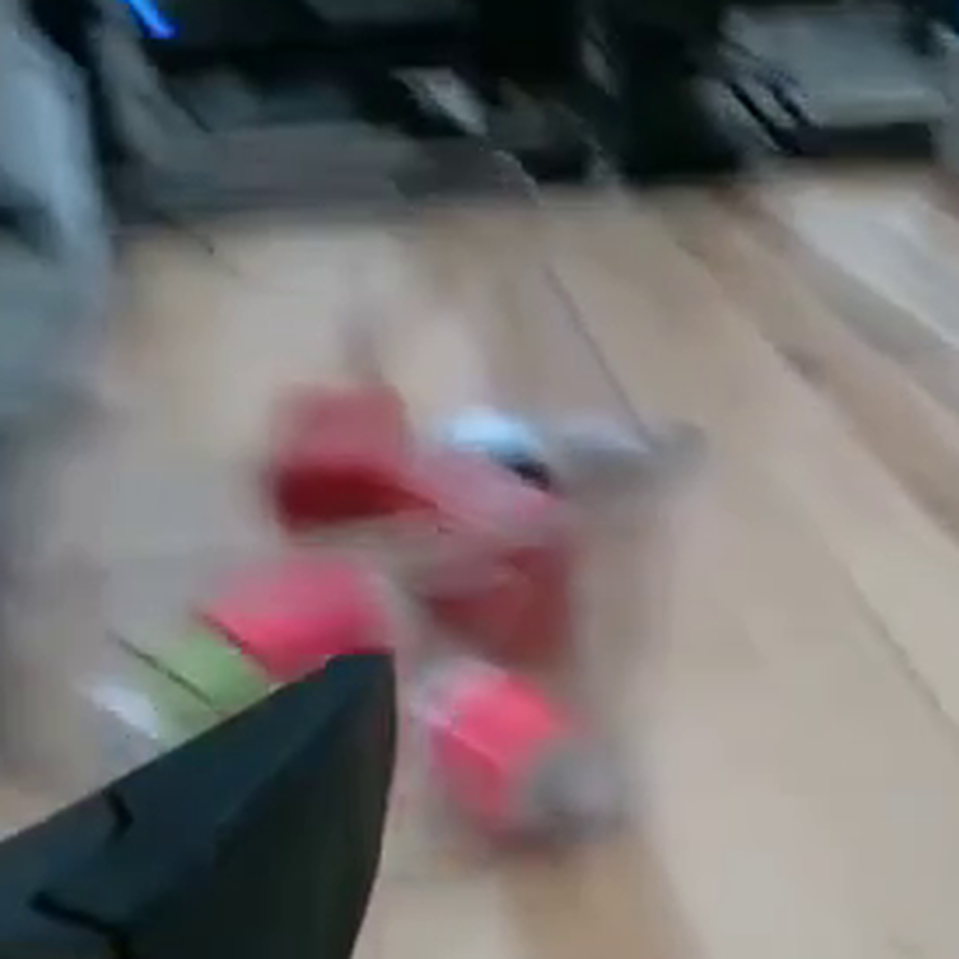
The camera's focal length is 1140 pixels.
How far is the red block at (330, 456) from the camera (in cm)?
42.8
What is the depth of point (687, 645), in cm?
35.9
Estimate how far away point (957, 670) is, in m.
0.345
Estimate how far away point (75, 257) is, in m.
0.613
